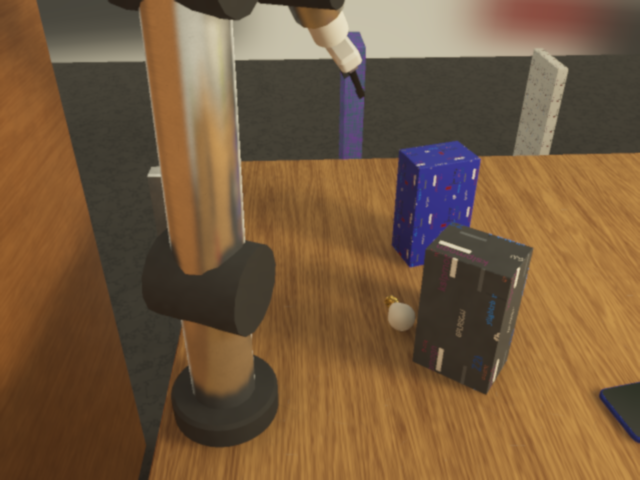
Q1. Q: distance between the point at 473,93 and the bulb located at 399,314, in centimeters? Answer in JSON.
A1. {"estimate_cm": 369}

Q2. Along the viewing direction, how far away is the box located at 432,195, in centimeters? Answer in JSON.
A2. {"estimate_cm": 86}

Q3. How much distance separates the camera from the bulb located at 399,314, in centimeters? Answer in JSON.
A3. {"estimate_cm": 78}

